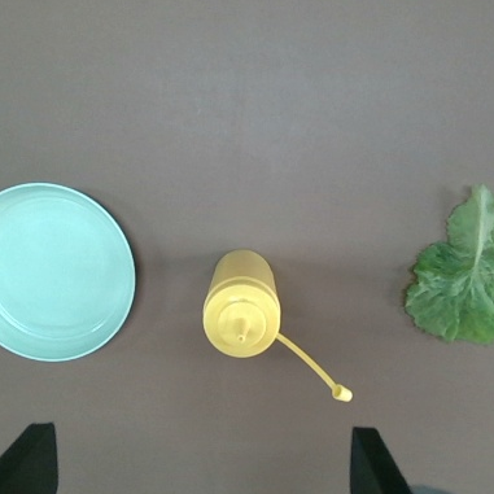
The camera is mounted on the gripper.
If the gripper moved right, as seen from its wrist camera, would that carry it toward the leaf?
yes
Suppose the planner mirrors the frame horizontally. Which side, right or left, holds the leaf?
left
